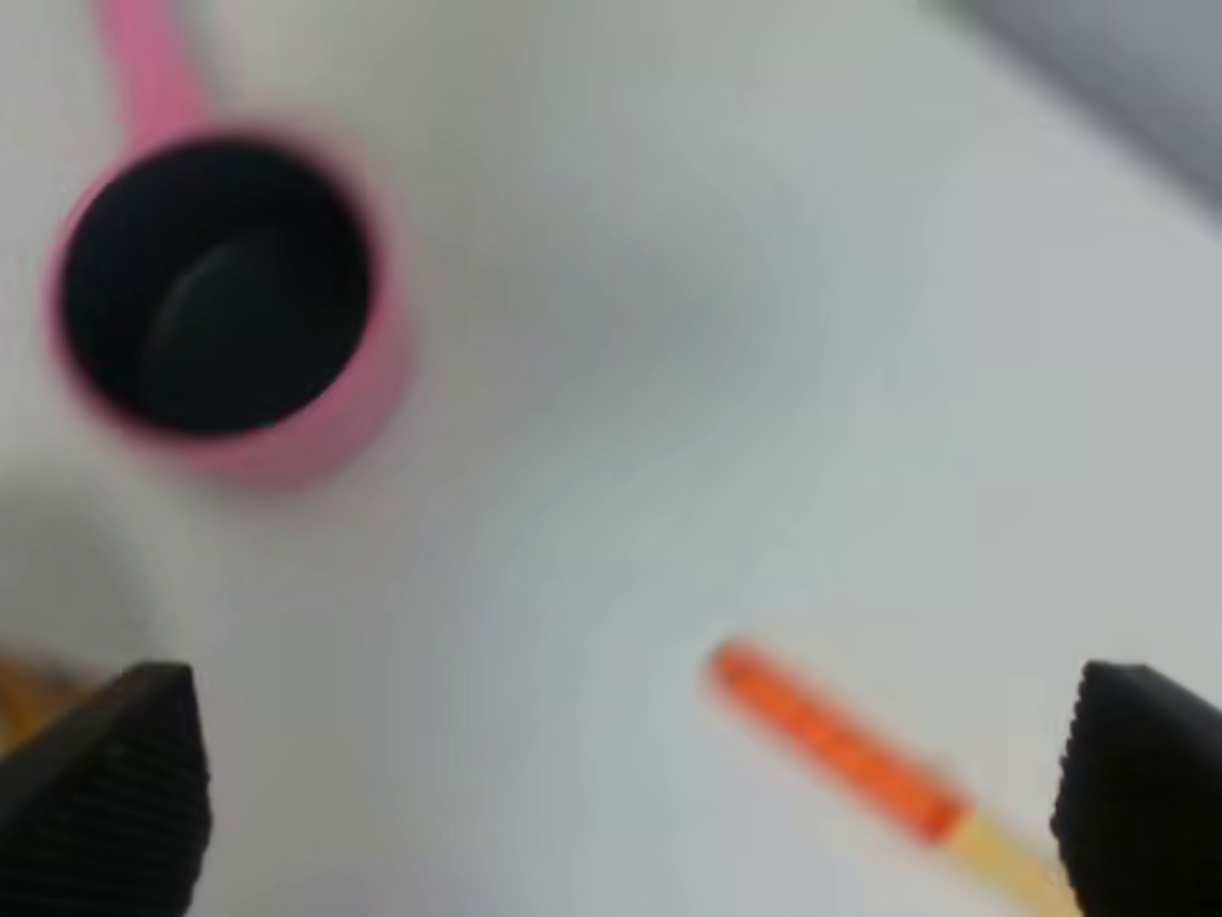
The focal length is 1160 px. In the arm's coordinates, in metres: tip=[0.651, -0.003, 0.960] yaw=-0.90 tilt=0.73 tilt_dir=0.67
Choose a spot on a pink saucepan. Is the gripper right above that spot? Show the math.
Pink saucepan: pixel (220, 306)
Spot straight below the gripper: (594, 825)
Gap right in the picture ≈ -0.111 m
Gap up in the picture ≈ 0.145 m
Picture right, in the arm's axes = (cos(yaw), sin(yaw)) = (cos(-0.90), sin(-0.90)) = (0.622, -0.783)
Picture up, in the arm's axes = (-sin(yaw), cos(yaw)) = (0.783, 0.622)
Move = gap right * picture right + gap up * picture up = -0.111 * (0.622, -0.783) + 0.145 * (0.783, 0.622) = (0.044, 0.177) m
Goal = tip + move = (0.651, -0.003) + (0.044, 0.177) = (0.695, 0.174) m
Length of the move = sqrt(0.044^2 + 0.177^2) = 0.182 m
Lined up (within 0.02 m)? 0.182 >= 0.02, so no
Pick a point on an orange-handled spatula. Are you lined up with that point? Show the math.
Orange-handled spatula: pixel (841, 747)
Spot straight below the gripper: (594, 825)
Gap right in the picture ≈ 0.067 m
Gap up in the picture ≈ 0.021 m
Picture right, in the arm's axes = (cos(yaw), sin(yaw)) = (cos(-0.90), sin(-0.90)) = (0.622, -0.783)
Picture up, in the arm's axes = (-sin(yaw), cos(yaw)) = (0.783, 0.622)
Move = gap right * picture right + gap up * picture up = 0.067 * (0.622, -0.783) + 0.021 * (0.783, 0.622) = (0.058, -0.039) m
Goal = tip + move = (0.651, -0.003) + (0.058, -0.039) = (0.709, -0.042) m
Length of the move = sqrt(0.058^2 + (-0.039)^2) = 0.070 m
Lined up (within 0.02 m)? 0.070 >= 0.02, so no
